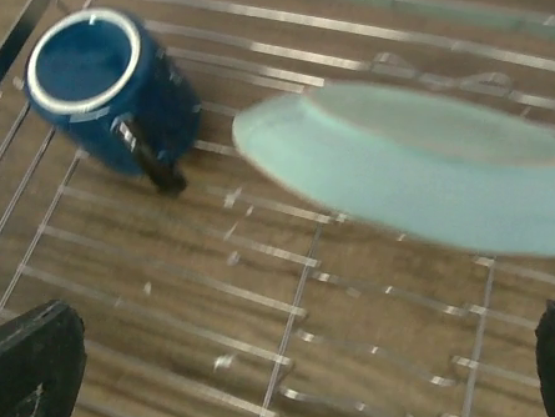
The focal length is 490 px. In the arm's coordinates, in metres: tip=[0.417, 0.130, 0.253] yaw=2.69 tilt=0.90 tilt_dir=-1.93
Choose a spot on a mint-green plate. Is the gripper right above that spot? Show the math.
Mint-green plate: at (458, 174)
Spot straight below the gripper: (348, 373)
Offset right in the picture ≈ 0.047 m
Offset up in the picture ≈ 0.061 m
Picture right, in the arm's axes = (cos(yaw), sin(yaw)) = (cos(2.69), sin(2.69)) = (-0.900, 0.436)
Picture up, in the arm's axes = (-sin(yaw), cos(yaw)) = (-0.436, -0.900)
Move = offset right × picture right + offset up × picture up = 0.047 × (-0.900, 0.436) + 0.061 × (-0.436, -0.900) = (-0.069, -0.034) m
New position = tip + move = (0.417, 0.130) + (-0.069, -0.034) = (0.348, 0.096) m
Distance to move = √((-0.069)² + (-0.034)²) = 0.077 m
Lined up (within 0.02 m)? 0.077 ≥ 0.02, so no
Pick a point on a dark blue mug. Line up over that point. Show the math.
Dark blue mug: at (102, 81)
Spot straight below the gripper: (348, 373)
Offset right in the picture ≈ -0.133 m
Offset up in the picture ≈ 0.150 m
Picture right, in the arm's axes = (cos(yaw), sin(yaw)) = (cos(2.69), sin(2.69)) = (-0.900, 0.436)
Picture up, in the arm's axes = (-sin(yaw), cos(yaw)) = (-0.436, -0.900)
Move = offset right × picture right + offset up × picture up = -0.133 × (-0.900, 0.436) + 0.150 × (-0.436, -0.900) = (0.054, -0.193) m
New position = tip + move = (0.417, 0.130) + (0.054, -0.193) = (0.471, -0.063) m
Distance to move = √(0.054² + (-0.193)²) = 0.200 m
Lined up before moving (within 0.02 m)? 0.200 ≥ 0.02, so no
